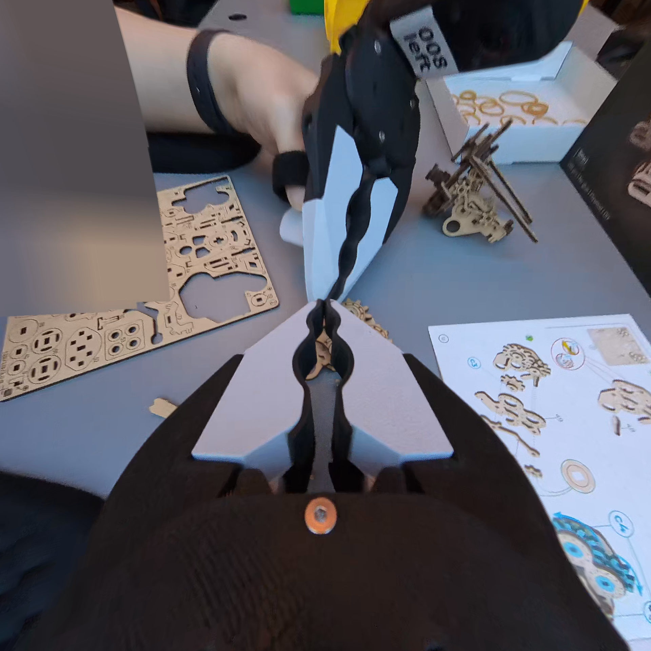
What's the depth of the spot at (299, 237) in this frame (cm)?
~17.8 cm
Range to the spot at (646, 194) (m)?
~0.196 m
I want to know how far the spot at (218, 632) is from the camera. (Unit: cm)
~3.8 cm
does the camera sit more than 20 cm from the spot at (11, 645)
No
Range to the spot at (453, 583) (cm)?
~4.2 cm
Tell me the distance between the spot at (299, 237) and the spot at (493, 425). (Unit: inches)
~6.4 in
